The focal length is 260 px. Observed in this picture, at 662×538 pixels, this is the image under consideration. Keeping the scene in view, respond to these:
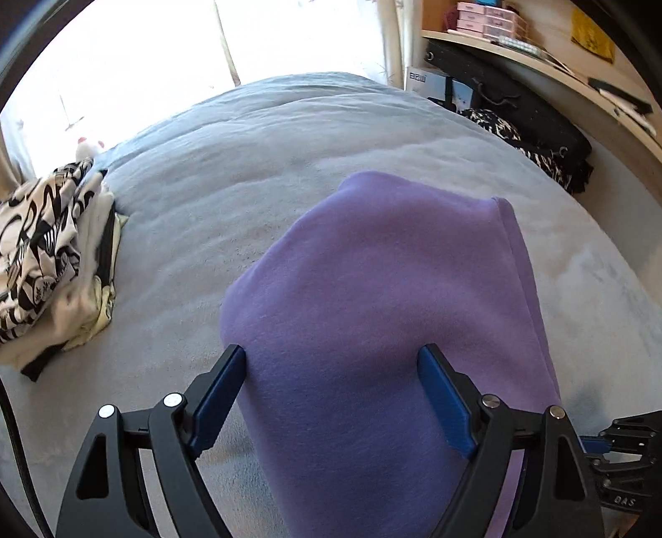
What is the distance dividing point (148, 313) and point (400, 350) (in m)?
0.24

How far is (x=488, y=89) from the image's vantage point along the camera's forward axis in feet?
1.87

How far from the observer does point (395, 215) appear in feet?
0.51

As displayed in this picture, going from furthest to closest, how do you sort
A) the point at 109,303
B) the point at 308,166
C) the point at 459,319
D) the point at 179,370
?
the point at 308,166 > the point at 109,303 > the point at 179,370 > the point at 459,319

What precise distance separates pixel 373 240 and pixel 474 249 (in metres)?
0.07

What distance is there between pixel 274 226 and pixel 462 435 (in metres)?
0.26

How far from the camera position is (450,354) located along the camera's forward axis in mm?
118

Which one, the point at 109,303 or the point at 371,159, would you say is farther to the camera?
the point at 371,159

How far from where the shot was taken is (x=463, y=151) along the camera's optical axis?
0.39 m

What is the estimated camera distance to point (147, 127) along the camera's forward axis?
623 mm

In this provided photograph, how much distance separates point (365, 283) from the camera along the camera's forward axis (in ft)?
0.45

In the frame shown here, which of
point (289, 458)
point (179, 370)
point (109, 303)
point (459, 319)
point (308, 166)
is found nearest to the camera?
point (289, 458)

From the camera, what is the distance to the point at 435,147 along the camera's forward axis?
0.39 m

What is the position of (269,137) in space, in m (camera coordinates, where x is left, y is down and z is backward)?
(0.109, -0.235, -0.405)

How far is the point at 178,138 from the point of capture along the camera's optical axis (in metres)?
0.45

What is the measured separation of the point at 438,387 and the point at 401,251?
8.3cm

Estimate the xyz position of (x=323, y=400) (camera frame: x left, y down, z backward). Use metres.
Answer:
(0.004, 0.062, -0.109)

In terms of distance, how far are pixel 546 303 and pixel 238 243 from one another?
34.6cm

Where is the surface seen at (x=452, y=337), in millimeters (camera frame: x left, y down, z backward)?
(-65, 36, -122)

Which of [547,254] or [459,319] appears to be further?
[547,254]

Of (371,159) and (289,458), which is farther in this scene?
(371,159)

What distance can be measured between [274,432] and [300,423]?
0.01m

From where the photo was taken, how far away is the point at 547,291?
8.40 inches
